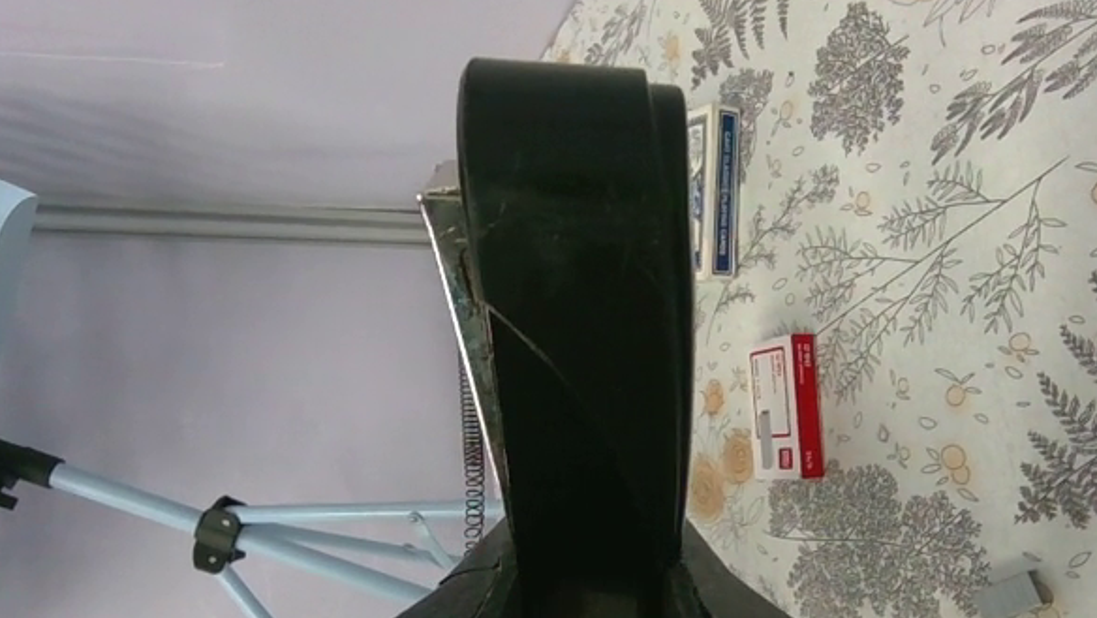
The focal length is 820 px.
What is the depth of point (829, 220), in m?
0.371
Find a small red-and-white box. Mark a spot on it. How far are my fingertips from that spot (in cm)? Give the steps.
Where the fingertips would meet: pixel (595, 528), depth ≈ 14.9 cm
Small red-and-white box: pixel (787, 427), depth ≈ 38.2 cm
Forward = object depth − fingertip depth = 38.2 − 14.9 = 23.3 cm
Right of the fingertips ≈ 8.9 cm
Down from the fingertips ≈ -1.9 cm
Straight-line distance = √(forward² + right² + down²) = √(23.3² + 8.9² + (-1.9)²) = 25.0 cm
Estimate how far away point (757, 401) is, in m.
0.401
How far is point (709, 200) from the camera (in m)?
0.424
